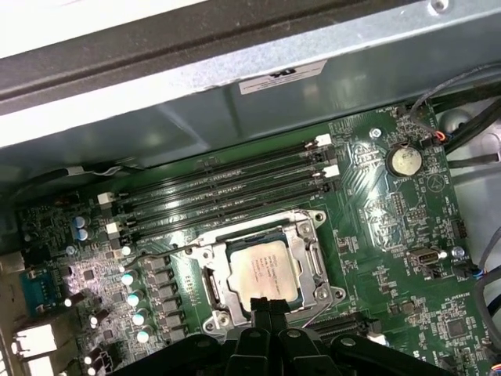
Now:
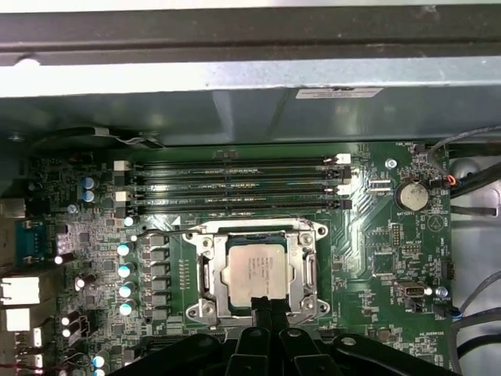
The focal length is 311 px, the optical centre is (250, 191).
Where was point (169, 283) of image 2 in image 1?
[180, 302]
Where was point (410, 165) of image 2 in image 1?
[396, 130]
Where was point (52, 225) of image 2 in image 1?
[55, 270]
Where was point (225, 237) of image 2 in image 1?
[223, 245]
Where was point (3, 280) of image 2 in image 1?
[18, 333]
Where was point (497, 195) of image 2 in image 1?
[496, 139]
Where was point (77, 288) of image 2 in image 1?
[93, 326]
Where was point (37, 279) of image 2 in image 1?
[49, 326]
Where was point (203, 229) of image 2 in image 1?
[200, 242]
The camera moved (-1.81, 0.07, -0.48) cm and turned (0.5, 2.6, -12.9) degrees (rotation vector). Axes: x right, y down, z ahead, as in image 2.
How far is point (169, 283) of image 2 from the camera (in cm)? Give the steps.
In image 1: (180, 302)
Lens distortion: small
Corrected for the turn = (180, 302) rotated by (-0.5, -2.6, 12.9) degrees = (141, 286)
Disparity in x = 141 - 169 = -28 px
Pixels from centre = 141 - 250 = -109 px
Depth = (focal length × move right - pixels from centre × move ahead) / disparity = (311 × (-1.81) - (-109) × (-0.48)) / (-28) = (-562.91 - 52.32) / (-28) = -615.23 / (-28) = 22.0 cm
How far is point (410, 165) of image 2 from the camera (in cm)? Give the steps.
In image 1: (396, 130)
Lens distortion: small
Corrected for the turn = (396, 130) rotated by (-0.5, -2.6, 12.9) degrees = (388, 166)
Disparity in x = 388 - 410 = -22 px
Pixels from centre = 388 - 250 = 138 px
Depth = (focal length × move right - pixels from centre × move ahead) / disparity = (311 × (-1.81) - 138 × (-0.48)) / (-22) = (-562.91 - (-66.24)) / (-22) = -496.67 / (-22) = 22.6 cm
